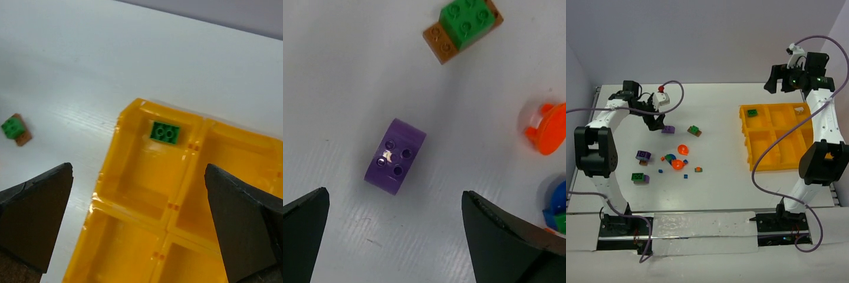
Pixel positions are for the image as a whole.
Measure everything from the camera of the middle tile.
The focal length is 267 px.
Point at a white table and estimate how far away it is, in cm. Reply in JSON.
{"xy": [291, 102], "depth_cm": 24.0}
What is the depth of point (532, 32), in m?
0.232
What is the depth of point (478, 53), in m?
0.234
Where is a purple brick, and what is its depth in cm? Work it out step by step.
Pixel: (395, 156)
Opposite edges: (378, 187), (410, 125)
Apparent size = √((410 − 378)² + (187 − 125)²) = 70 px
Physical size ≈ 6.1 cm
Distance from the camera = focal length × physical size / apparent size = 267 × 6.1 / 70 = 23.3 cm
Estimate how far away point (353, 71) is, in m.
0.237
